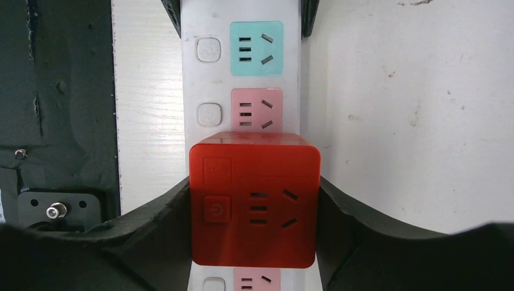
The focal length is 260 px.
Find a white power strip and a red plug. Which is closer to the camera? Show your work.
White power strip: at (241, 34), depth ≈ 16.5 cm
Red plug: at (254, 170), depth ≈ 11.2 cm
Comparison: 11.2 < 16.5
Closer: red plug
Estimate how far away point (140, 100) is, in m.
0.204
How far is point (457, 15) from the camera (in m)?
0.191
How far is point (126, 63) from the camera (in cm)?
20.0
